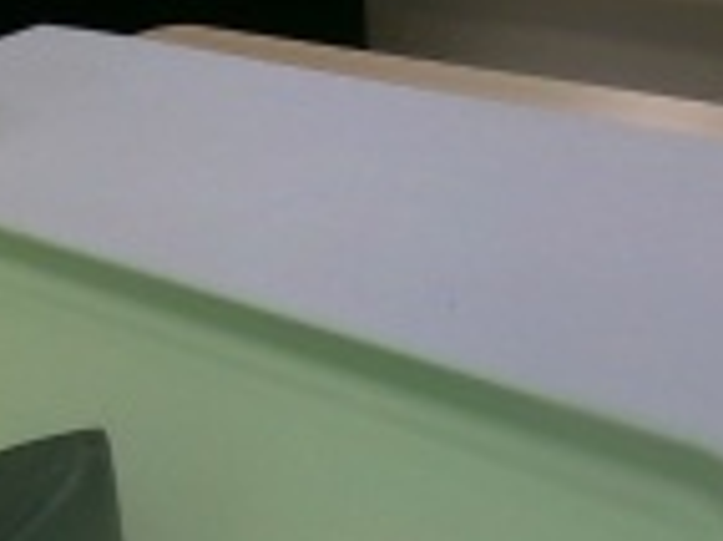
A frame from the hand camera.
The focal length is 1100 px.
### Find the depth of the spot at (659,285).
~14.3in.

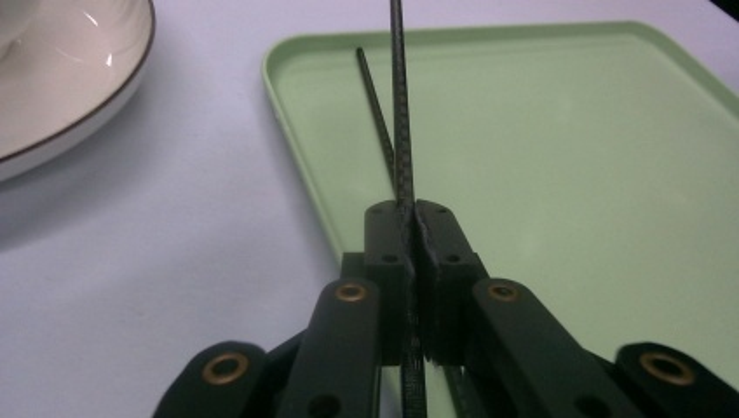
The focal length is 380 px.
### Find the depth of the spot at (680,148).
~10.9in.

